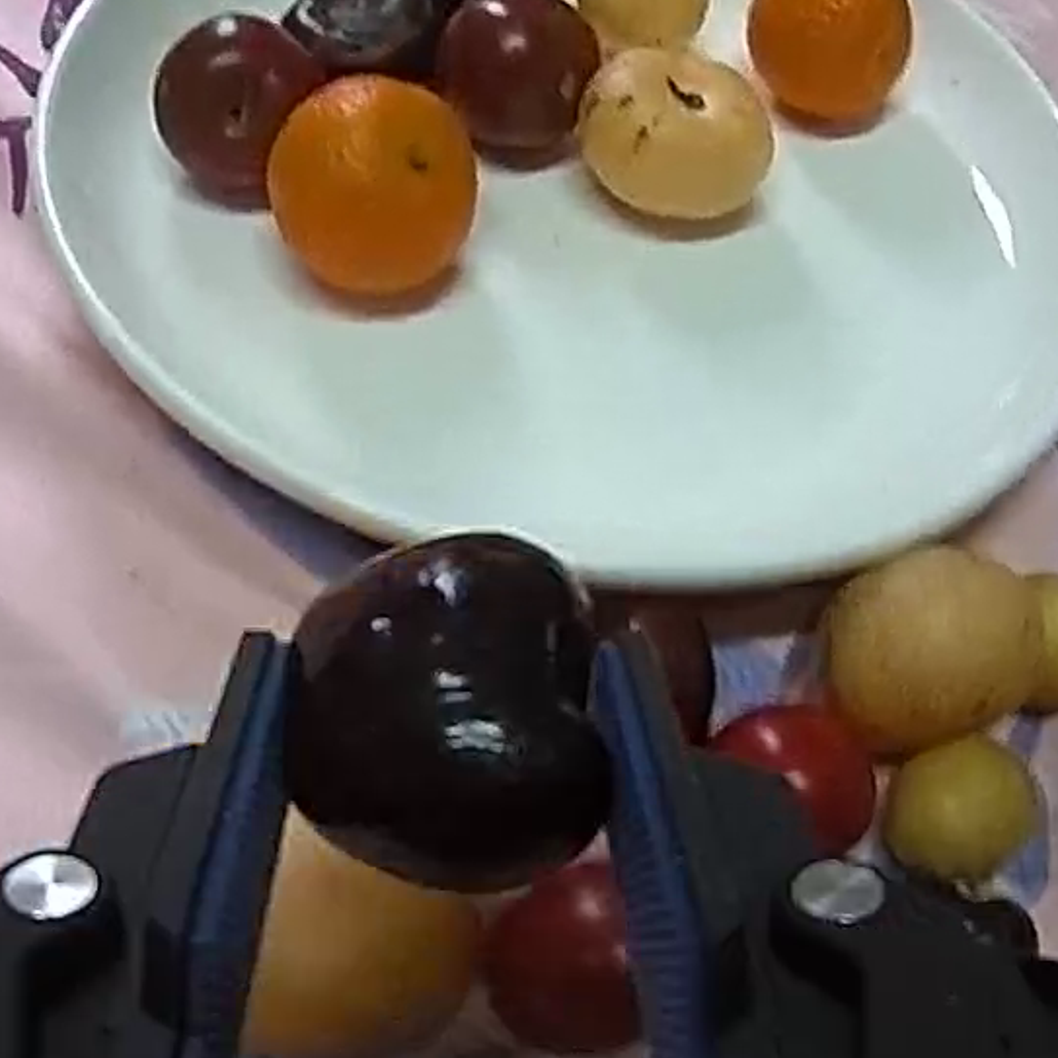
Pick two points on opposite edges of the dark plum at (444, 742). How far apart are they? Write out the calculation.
Physical span ≈ 3.5 cm
Endpoints: (426, 541), (458, 893)
Span in the image = √((458 - 426)² + (893 - 541)²) = 353 px
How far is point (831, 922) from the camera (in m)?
0.070
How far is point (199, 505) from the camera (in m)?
0.228
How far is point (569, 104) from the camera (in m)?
0.278
